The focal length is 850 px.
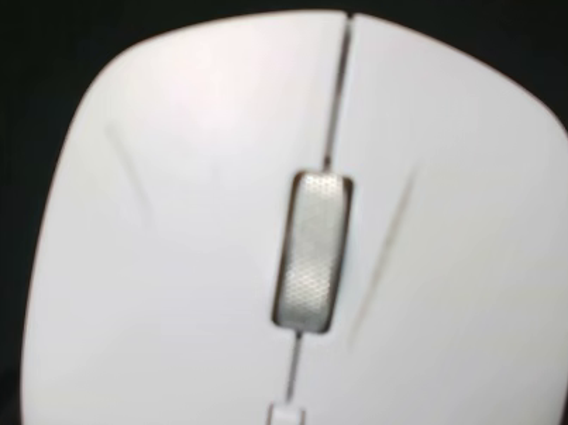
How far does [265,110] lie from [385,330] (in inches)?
0.95

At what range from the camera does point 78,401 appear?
86 mm

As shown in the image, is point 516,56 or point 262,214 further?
point 516,56

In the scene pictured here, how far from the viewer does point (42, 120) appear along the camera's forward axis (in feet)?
0.390

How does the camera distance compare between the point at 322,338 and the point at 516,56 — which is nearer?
the point at 322,338

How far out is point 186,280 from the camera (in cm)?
8.3

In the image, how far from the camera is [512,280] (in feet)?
0.278

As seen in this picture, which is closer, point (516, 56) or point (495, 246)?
point (495, 246)

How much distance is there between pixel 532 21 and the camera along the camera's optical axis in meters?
0.116

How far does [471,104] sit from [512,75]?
3.7 centimetres

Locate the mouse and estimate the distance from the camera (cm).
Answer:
(306, 277), 8.2 cm

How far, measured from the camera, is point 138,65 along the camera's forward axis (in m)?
0.085

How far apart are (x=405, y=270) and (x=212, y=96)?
0.084ft

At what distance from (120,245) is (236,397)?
0.019 meters

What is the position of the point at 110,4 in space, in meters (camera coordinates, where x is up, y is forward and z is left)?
(0.028, 0.114, 0.024)

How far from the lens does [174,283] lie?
83 mm

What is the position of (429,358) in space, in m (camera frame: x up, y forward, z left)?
(-0.014, 0.083, -0.014)

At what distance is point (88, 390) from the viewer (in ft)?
0.280
